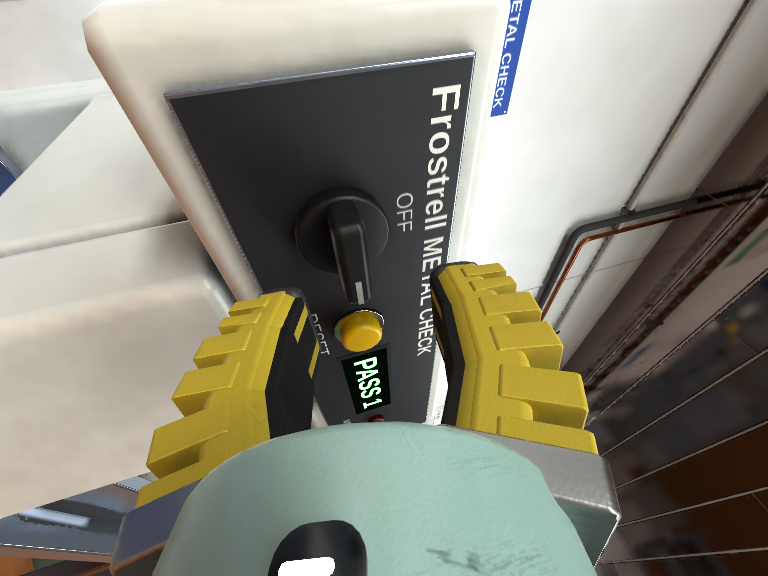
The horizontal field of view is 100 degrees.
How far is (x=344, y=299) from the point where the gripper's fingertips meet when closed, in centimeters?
7.1

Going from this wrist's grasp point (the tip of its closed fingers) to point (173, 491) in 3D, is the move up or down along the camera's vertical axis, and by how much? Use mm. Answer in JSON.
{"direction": "down", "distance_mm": 22}

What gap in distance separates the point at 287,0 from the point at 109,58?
5.4 centimetres

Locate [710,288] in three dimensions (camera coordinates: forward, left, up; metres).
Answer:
(1.461, -1.486, -0.002)

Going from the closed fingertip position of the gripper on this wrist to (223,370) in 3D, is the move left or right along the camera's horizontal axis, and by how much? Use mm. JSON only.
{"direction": "left", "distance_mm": 37}

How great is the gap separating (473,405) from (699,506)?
2.705 meters

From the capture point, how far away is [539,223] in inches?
50.86

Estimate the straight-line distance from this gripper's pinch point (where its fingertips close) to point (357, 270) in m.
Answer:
0.024

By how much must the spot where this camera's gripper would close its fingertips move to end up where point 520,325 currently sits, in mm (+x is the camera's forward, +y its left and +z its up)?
(-37, -38, 5)

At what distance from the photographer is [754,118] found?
3.902 ft

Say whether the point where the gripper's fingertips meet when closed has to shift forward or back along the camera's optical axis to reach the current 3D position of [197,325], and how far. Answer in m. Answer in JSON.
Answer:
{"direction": "forward", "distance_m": 0.055}

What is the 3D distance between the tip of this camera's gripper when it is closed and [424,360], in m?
0.161

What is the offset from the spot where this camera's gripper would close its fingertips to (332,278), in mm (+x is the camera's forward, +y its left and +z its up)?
(53, 23, 19)

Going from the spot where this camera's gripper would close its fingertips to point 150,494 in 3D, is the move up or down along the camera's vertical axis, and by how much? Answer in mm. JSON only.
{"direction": "down", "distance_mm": 23}

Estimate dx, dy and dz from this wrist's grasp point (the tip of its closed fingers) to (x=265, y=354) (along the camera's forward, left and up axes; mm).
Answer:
(-29, 28, -4)

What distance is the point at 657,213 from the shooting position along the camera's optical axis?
1.403m

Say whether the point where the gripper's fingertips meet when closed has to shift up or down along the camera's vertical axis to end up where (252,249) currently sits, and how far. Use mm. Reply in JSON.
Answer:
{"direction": "up", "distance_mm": 31}

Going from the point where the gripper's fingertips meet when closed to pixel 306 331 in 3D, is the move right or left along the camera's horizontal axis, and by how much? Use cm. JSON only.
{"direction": "left", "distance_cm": 2.4}

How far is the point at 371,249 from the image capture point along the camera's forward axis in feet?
0.493

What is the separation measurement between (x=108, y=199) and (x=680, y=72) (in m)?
1.471
